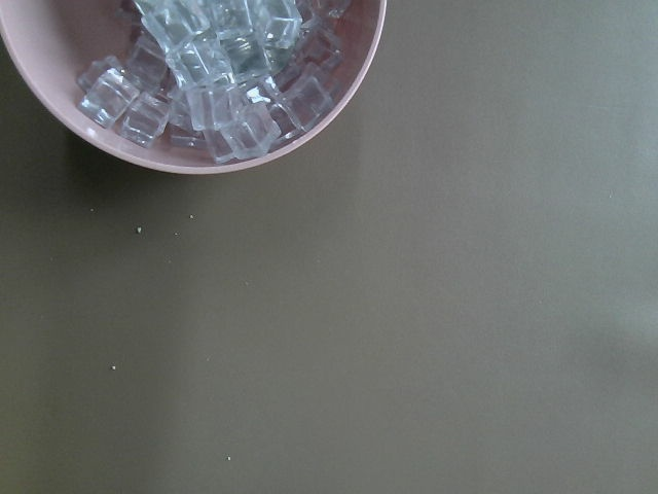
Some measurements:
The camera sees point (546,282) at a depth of 361 millimetres.
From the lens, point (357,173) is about 345 millimetres away.
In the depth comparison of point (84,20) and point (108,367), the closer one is point (84,20).
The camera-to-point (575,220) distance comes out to 361 millimetres.
